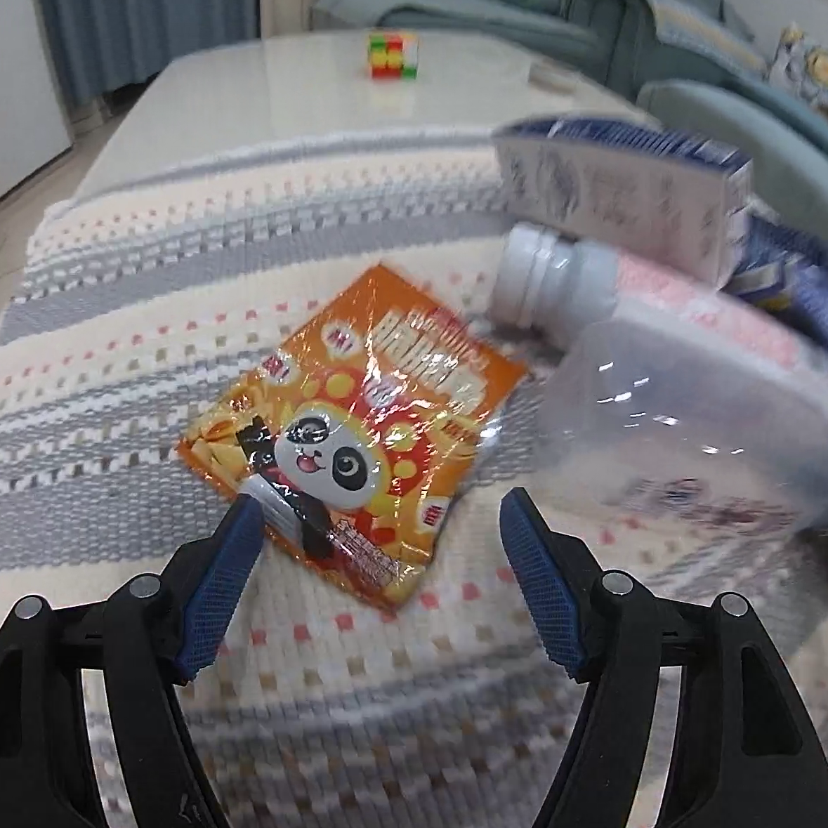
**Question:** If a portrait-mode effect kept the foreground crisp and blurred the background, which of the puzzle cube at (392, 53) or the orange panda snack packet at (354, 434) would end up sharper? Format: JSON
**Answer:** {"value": "the orange panda snack packet"}

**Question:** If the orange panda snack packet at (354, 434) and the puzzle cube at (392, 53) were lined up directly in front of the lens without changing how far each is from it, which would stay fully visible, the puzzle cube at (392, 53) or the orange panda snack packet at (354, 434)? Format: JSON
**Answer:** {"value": "the orange panda snack packet"}

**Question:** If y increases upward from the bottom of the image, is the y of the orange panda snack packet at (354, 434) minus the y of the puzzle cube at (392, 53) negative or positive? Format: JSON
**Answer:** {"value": "negative"}

